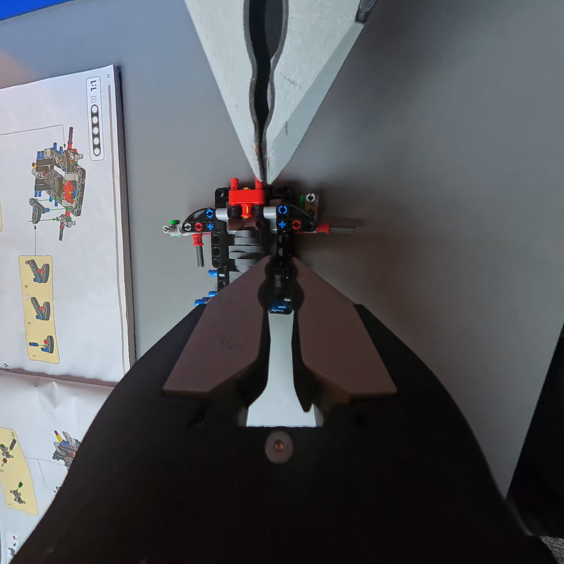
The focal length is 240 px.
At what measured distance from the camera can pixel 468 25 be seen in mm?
135

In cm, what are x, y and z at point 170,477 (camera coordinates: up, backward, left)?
(-3.8, -4.5, 2.1)

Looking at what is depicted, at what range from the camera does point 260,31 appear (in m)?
0.08

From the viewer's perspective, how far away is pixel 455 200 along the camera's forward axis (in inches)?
5.69

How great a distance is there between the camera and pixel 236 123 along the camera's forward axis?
3.96 inches

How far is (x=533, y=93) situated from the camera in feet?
0.43

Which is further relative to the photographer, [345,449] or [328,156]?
[328,156]

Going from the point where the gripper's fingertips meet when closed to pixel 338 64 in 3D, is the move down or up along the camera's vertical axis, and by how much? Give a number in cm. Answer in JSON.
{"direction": "up", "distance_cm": 5.7}

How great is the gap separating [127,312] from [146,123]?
153 millimetres

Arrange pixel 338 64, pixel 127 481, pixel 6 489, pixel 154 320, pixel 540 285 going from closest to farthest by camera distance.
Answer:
pixel 127 481 → pixel 338 64 → pixel 540 285 → pixel 154 320 → pixel 6 489

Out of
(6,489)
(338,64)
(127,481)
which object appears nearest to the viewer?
(127,481)

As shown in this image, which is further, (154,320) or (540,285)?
(154,320)

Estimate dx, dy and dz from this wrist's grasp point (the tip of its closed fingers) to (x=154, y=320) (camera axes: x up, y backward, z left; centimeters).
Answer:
(-4.8, -4.8, 10.8)

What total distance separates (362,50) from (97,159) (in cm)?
21.1

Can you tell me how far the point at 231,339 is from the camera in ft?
0.26

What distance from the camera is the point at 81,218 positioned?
0.20m

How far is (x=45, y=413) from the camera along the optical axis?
220mm

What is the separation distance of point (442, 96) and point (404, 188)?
0.181 ft

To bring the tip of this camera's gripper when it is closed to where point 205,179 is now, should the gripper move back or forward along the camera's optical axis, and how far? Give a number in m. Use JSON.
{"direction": "forward", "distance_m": 0.027}

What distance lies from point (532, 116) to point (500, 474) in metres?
0.22

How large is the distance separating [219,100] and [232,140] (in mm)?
30

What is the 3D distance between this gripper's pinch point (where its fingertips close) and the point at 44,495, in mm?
348

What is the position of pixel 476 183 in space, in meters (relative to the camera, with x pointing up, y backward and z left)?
(0.059, -0.141, -0.116)

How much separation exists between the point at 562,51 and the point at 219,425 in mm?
240

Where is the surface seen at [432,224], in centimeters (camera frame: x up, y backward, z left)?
(3.6, -14.8, -9.4)

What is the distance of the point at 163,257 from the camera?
0.19 meters

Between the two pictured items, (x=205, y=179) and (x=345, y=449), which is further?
(x=205, y=179)
